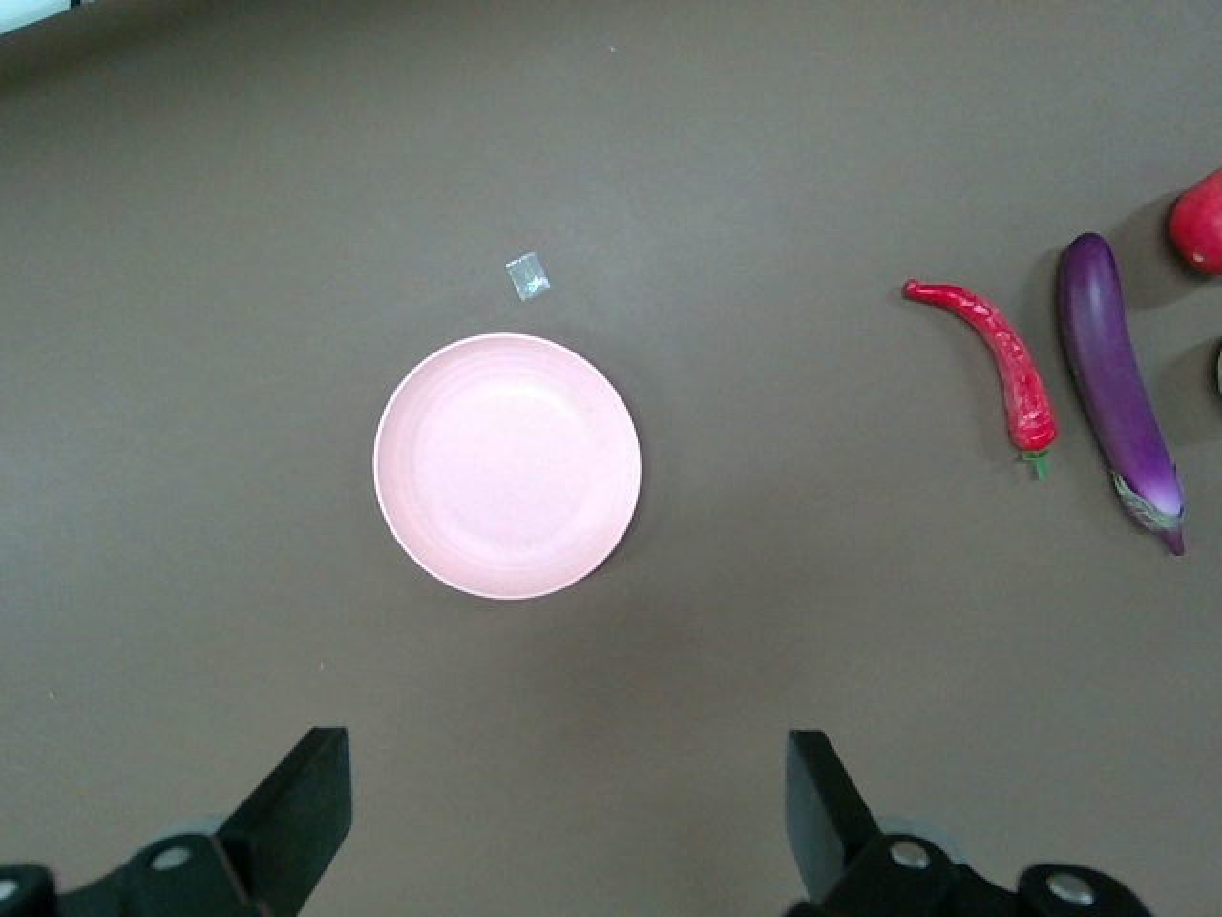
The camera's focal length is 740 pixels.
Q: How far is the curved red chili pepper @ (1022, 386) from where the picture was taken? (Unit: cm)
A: approximately 53.8 centimetres
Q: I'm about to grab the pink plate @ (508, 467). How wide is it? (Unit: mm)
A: approximately 197 millimetres
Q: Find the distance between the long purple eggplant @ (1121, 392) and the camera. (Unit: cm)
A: approximately 52.8 centimetres
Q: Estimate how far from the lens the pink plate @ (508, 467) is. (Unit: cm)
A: approximately 56.1 centimetres
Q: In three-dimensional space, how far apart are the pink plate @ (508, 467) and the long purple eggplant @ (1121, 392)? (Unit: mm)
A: approximately 449 millimetres
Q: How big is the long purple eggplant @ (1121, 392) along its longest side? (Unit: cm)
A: approximately 22.9 centimetres
